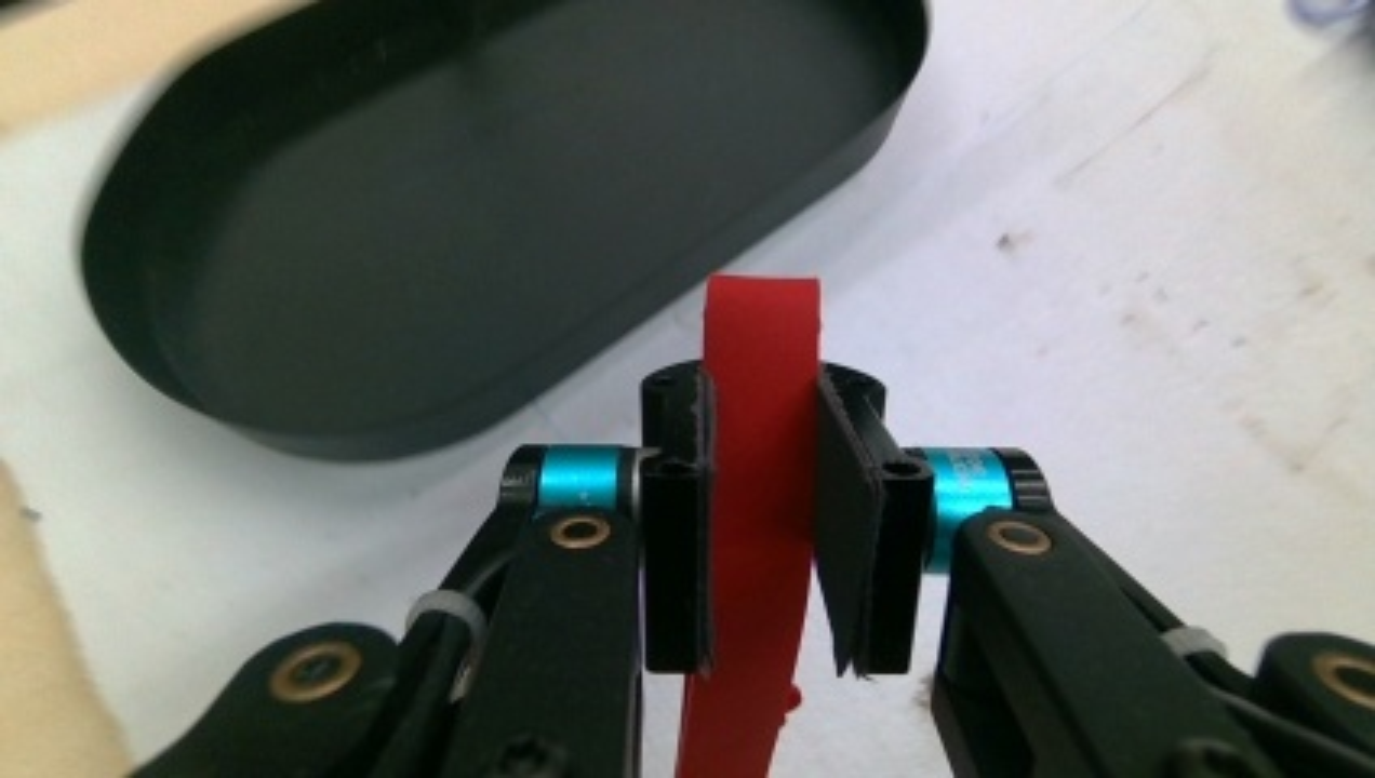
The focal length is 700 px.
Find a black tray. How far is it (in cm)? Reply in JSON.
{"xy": [432, 183], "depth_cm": 24.6}
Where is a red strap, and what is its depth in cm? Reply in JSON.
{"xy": [760, 361], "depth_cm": 9.3}
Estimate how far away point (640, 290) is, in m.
0.209
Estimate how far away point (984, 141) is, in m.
0.274
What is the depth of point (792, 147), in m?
0.264
